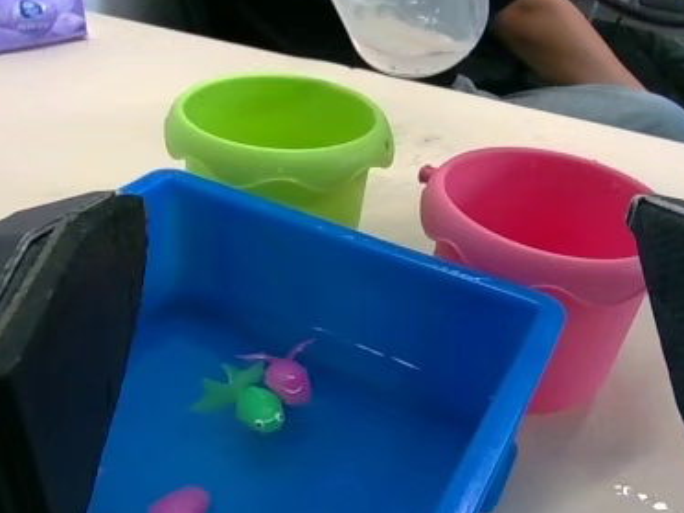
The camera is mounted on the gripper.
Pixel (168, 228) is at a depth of 13.4 inches.
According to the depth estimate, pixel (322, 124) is 16.6 inches from the camera.
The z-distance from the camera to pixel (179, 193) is 13.1 inches.
